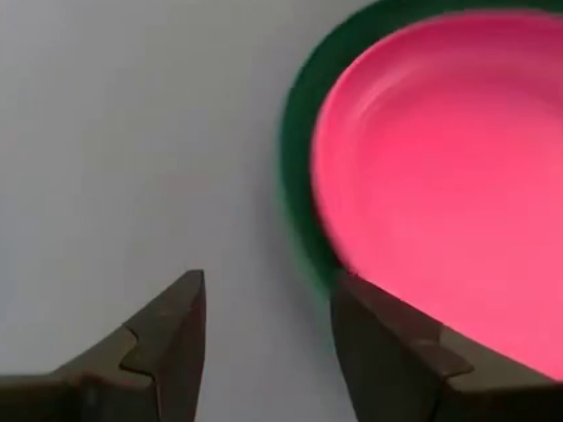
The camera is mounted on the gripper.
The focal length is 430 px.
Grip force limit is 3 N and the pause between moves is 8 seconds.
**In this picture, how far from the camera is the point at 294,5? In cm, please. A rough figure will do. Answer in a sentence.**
The point at 294,5 appears at a camera distance of 31 centimeters.

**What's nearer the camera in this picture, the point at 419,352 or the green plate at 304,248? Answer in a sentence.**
For the point at 419,352 versus the green plate at 304,248, closer to the camera is the point at 419,352.

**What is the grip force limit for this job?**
3 N

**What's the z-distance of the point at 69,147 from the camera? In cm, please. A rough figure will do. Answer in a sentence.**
The point at 69,147 has a depth from the camera of 25 centimeters.

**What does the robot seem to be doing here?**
It seems to be reaching for the edge of the dishes, perhaps to pick one up.

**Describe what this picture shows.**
A dark two-jawed gripper is over a pale grey surface, next to a bright pink round dish sitting on a dark green one.

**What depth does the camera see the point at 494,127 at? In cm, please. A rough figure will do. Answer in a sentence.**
Seen from the camera, the point at 494,127 lies at a depth of 25 centimeters.

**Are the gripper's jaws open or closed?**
The gripper's jaws are open.

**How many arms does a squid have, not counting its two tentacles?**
Eight arms

